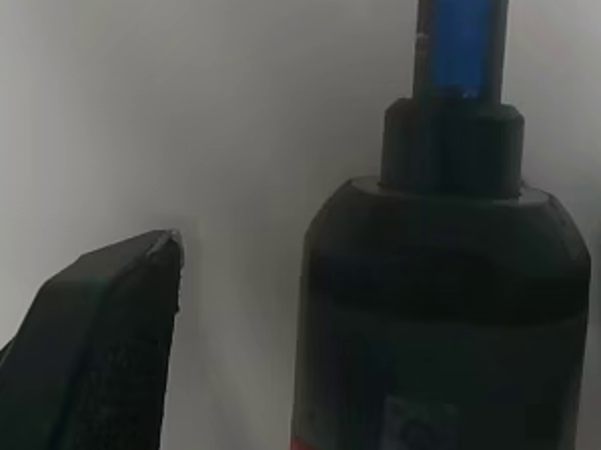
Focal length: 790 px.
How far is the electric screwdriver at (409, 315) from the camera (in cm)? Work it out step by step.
True span ≈ 3.1 cm
Opposite edges: (298, 309), (586, 326)
Span in pixels = √((586 − 298)² + (326 − 309)²) = 289 px
Depth = focal length × true span / span in pixels = 790 × 3.1 / 289 = 8.5 cm
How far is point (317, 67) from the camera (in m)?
0.102
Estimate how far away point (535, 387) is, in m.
0.079
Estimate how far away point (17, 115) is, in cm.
11.2
